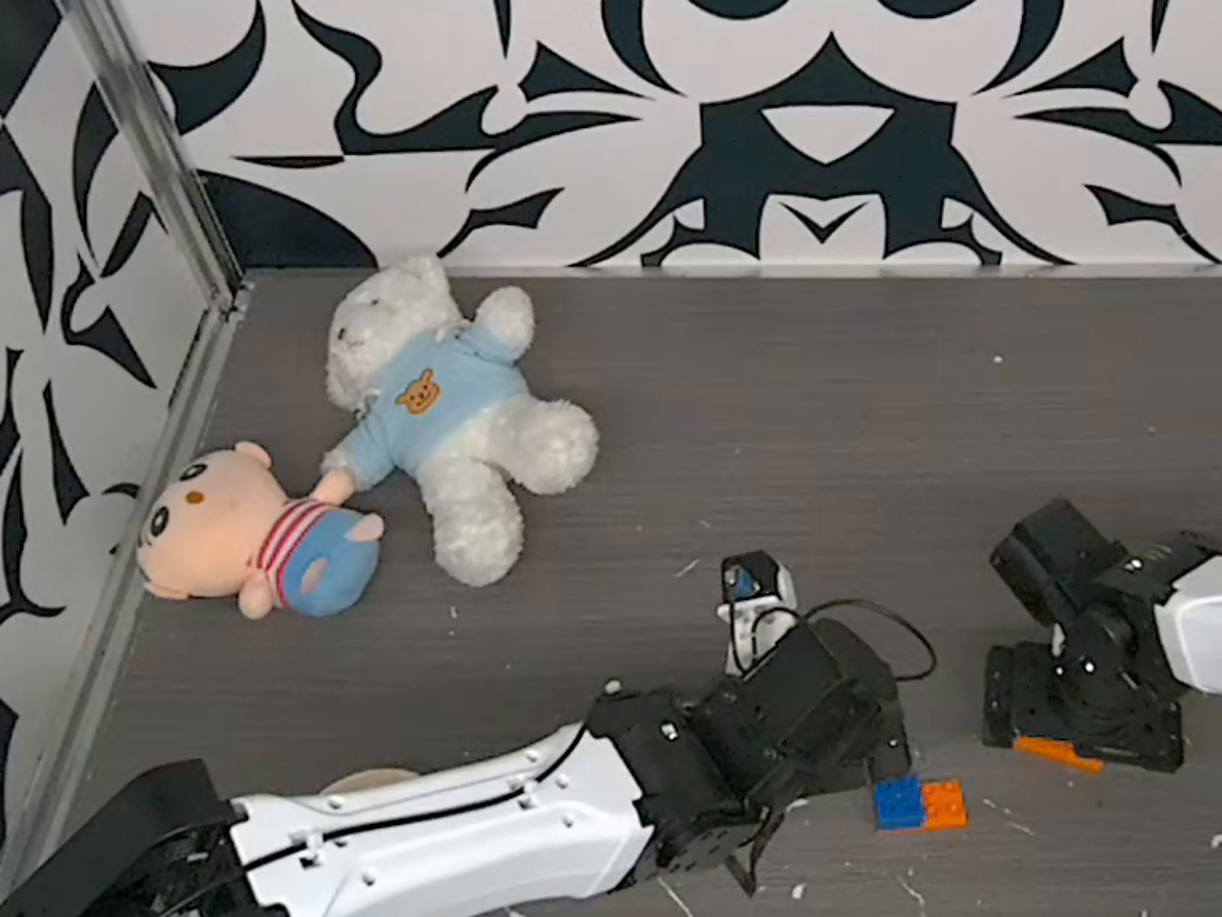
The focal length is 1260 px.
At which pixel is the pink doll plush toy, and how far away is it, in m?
(317, 556), 0.937 m
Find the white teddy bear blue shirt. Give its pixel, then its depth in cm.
(469, 432), 101.6 cm
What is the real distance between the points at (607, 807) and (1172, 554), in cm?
33.5
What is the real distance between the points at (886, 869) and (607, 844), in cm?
37.3
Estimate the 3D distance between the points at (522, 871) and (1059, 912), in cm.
47.0
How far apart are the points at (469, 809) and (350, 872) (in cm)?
5.4
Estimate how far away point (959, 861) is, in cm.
87.8
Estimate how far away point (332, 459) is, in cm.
103.7
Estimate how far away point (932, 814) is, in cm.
88.9
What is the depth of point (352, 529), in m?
0.968
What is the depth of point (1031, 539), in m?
0.765
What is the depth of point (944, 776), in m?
0.899
